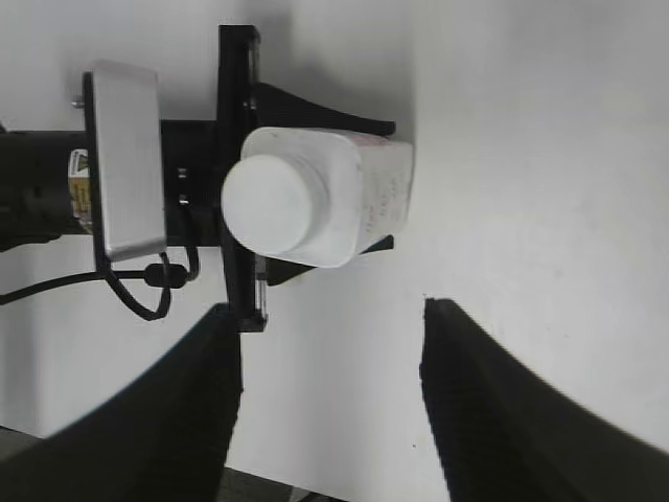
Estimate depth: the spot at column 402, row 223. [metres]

about 0.292 m

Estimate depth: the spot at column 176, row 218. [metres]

about 0.251 m

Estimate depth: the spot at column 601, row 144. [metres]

about 0.257 m

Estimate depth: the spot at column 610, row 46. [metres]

about 0.245 m

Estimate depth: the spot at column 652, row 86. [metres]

about 0.242 m

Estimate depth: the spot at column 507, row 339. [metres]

about 0.294 m

